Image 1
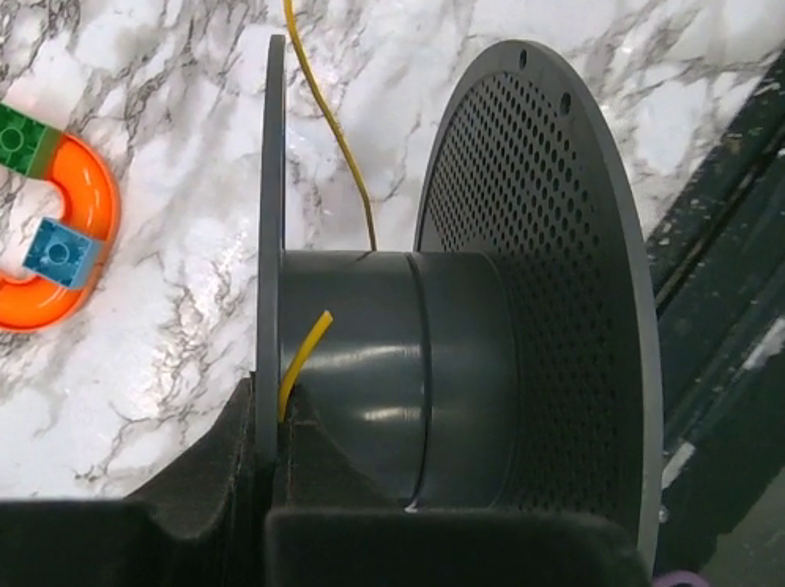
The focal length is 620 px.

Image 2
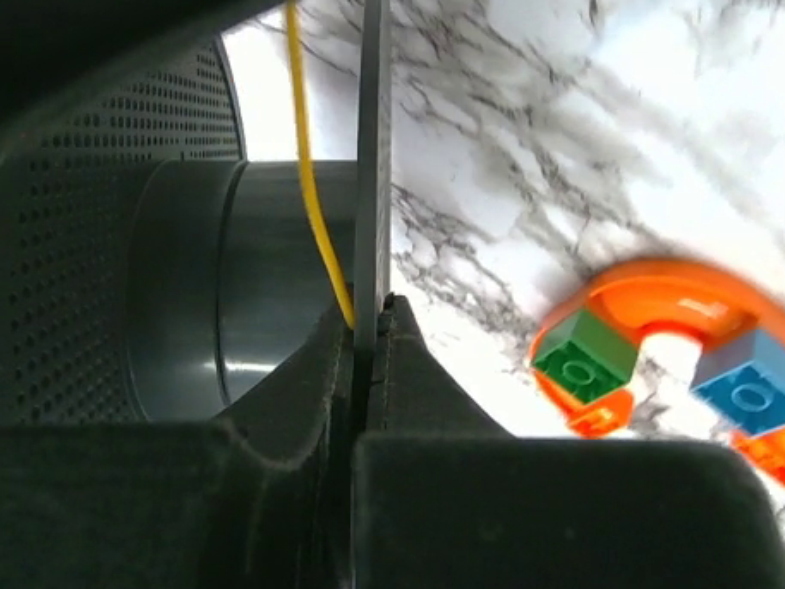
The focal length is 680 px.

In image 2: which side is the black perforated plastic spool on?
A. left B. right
A.

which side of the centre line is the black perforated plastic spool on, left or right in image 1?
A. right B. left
A.

